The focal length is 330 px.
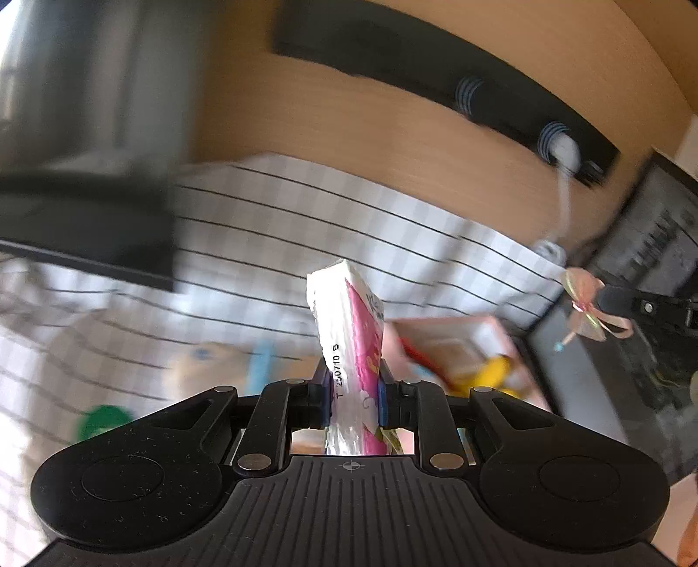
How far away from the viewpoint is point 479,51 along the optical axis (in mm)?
277

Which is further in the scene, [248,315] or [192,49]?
[248,315]

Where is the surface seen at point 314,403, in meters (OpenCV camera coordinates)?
(-0.011, 0.036, 0.098)

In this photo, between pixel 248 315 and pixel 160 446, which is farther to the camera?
pixel 248 315

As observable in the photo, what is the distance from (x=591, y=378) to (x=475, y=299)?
238 mm

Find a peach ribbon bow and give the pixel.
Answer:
(586, 310)

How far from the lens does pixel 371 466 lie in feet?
0.202

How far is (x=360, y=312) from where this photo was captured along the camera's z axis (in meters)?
0.127

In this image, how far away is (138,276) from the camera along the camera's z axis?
0.275 m

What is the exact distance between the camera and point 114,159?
0.680 ft

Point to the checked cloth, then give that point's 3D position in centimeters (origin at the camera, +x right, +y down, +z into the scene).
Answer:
(306, 227), at (-5.7, -8.3, 41.8)

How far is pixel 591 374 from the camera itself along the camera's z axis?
0.380 m

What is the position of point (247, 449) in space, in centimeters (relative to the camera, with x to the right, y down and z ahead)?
(-2.3, 3.6, 6.5)

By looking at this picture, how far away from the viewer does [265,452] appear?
0.064m

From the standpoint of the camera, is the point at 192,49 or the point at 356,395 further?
the point at 192,49

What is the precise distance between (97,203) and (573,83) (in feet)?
1.962

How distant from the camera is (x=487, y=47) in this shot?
290 millimetres

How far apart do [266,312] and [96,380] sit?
0.228 m

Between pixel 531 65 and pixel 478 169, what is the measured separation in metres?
0.174
